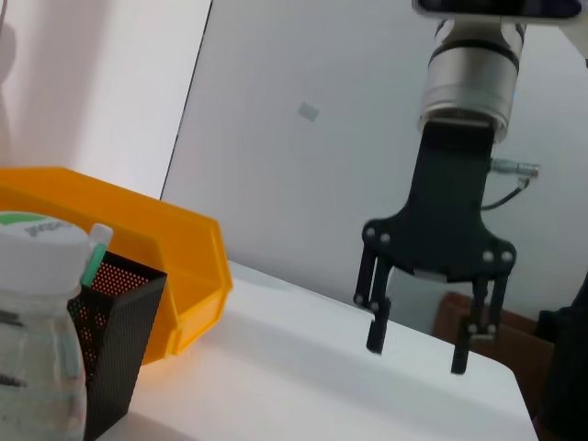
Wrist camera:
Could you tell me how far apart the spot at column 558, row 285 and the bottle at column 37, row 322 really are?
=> 275.5 centimetres
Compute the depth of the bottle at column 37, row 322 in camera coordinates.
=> 17.8 centimetres
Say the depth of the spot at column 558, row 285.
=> 258.6 centimetres
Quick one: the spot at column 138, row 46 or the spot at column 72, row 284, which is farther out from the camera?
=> The spot at column 138, row 46
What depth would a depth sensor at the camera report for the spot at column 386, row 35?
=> 83.3 centimetres
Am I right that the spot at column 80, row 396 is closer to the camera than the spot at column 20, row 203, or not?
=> Yes
